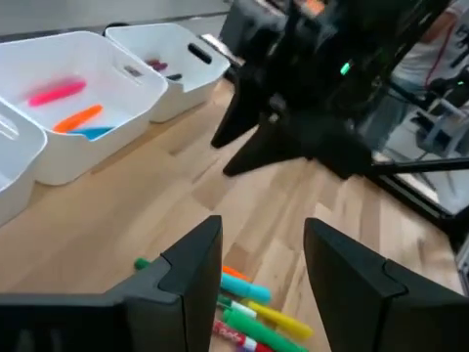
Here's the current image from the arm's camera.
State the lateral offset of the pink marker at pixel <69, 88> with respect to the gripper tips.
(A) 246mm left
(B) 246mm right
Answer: A
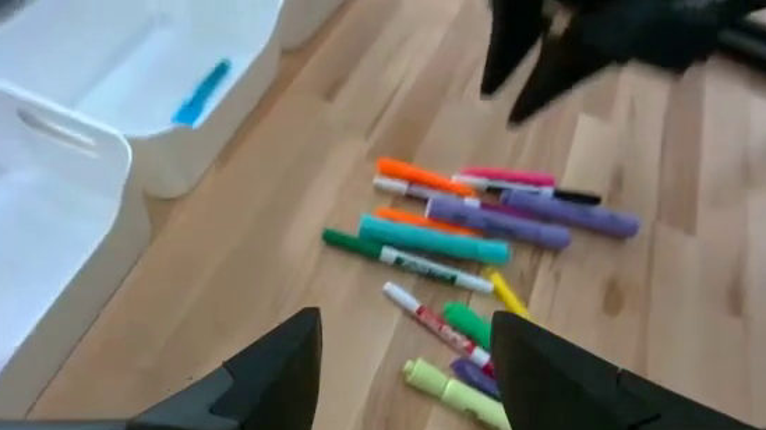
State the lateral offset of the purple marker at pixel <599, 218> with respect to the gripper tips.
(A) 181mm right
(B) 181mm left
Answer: A
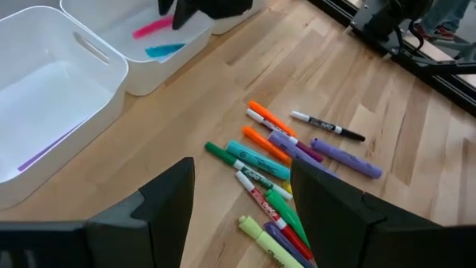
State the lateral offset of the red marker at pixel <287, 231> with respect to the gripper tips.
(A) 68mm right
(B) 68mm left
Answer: A
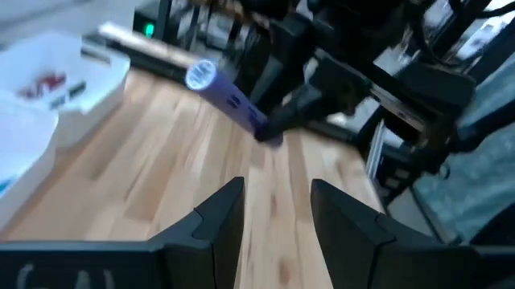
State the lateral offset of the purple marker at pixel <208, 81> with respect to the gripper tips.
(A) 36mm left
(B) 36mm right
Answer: A
